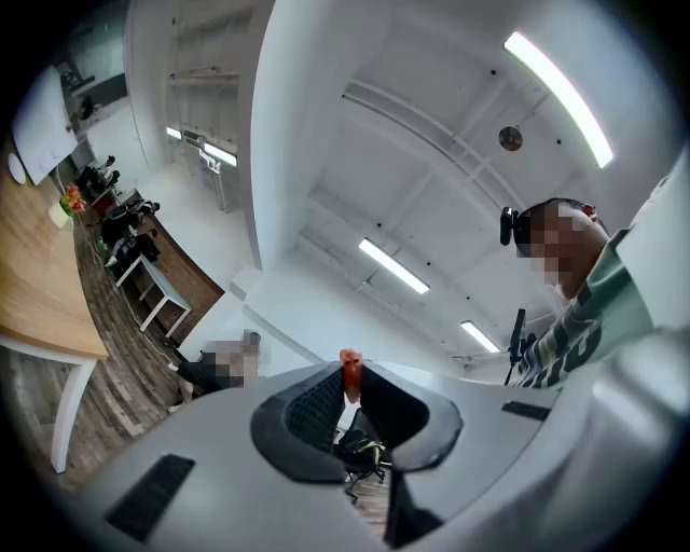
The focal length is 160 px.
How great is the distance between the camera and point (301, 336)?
8.922ft

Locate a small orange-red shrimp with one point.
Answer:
[349, 369]

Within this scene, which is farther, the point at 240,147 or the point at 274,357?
the point at 274,357

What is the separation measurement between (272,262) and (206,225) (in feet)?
6.67

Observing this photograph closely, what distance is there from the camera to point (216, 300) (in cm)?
250.7

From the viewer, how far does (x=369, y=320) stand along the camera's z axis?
327.4 cm

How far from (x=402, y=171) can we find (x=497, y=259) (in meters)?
1.86

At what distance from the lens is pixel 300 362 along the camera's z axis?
101.40 inches

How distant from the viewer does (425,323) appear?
331.2 cm

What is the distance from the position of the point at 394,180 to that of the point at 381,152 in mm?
407

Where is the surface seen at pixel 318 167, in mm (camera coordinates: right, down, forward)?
(-427, -1664, 2120)

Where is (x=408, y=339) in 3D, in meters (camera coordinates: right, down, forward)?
(1.349, 1.328, 3.379)

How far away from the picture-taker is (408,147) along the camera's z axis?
1.52m

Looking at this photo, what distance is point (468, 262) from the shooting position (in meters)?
2.20

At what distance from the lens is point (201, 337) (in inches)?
80.63

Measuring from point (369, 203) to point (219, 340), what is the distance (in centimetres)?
327.2

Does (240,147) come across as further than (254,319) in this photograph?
No

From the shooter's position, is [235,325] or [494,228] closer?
[494,228]
